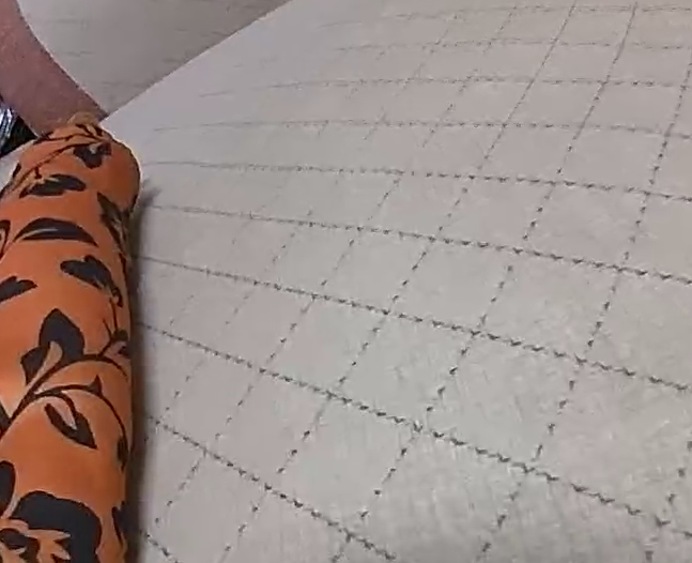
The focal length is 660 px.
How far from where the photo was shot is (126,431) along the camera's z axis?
0.687 ft

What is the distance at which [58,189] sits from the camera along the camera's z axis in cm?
27.4

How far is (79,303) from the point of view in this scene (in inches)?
8.93

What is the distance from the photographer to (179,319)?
0.271 metres

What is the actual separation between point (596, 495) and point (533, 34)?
0.793 ft

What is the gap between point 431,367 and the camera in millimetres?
188

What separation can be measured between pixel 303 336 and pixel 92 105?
0.508m

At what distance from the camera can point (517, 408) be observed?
6.47 inches

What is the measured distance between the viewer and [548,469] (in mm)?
148

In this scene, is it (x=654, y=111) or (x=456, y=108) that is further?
(x=456, y=108)

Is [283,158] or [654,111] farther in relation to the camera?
[283,158]

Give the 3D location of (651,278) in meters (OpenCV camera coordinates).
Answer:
(0.087, -0.006, 0.175)

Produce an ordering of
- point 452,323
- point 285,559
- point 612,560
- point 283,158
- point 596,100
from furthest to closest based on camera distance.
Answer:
1. point 283,158
2. point 596,100
3. point 452,323
4. point 285,559
5. point 612,560

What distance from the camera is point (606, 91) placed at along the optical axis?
24.6 cm

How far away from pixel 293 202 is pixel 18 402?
5.78 inches

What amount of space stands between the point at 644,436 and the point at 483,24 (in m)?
0.259

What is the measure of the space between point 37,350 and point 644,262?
195 millimetres

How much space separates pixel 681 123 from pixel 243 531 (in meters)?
0.207

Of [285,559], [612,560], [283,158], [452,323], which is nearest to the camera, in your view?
[612,560]

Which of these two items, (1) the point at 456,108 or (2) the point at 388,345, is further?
(1) the point at 456,108

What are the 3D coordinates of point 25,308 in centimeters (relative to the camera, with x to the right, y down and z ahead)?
(-11.4, 0.5, 21.7)

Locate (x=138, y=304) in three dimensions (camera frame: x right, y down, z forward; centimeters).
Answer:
(-9.6, 0.9, 29.8)

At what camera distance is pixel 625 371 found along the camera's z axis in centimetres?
15.8
